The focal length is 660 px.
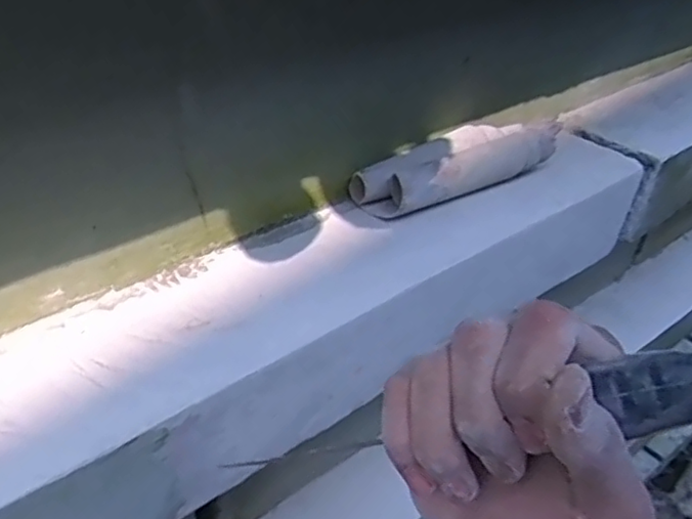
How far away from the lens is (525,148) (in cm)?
43.5

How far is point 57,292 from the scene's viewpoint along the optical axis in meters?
0.310

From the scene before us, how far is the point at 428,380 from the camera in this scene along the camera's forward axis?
22.6 centimetres

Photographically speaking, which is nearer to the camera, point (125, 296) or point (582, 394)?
point (582, 394)

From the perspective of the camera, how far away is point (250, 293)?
0.342m

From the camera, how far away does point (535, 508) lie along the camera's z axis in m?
0.221

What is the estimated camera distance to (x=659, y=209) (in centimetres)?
53.9

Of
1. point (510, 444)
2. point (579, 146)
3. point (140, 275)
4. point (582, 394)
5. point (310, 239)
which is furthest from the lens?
point (579, 146)

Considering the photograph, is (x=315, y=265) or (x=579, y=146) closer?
(x=315, y=265)

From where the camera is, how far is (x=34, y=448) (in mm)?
257

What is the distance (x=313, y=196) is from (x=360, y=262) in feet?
0.182

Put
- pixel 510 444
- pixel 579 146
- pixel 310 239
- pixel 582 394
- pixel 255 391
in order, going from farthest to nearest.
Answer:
pixel 579 146, pixel 310 239, pixel 255 391, pixel 510 444, pixel 582 394

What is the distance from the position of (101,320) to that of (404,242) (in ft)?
0.560

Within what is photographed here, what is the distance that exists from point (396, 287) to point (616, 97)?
1.049 ft

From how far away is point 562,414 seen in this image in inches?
7.18

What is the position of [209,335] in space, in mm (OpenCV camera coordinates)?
(-66, 36, 316)

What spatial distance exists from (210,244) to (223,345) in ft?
0.233

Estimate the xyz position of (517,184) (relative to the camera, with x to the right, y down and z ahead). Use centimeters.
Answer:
(11.2, -4.9, 44.1)

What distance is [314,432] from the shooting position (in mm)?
362

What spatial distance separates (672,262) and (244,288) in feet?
2.351

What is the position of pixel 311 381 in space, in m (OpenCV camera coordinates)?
(-0.018, 0.062, 0.338)

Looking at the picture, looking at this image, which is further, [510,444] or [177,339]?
[177,339]

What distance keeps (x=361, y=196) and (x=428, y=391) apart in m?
0.200
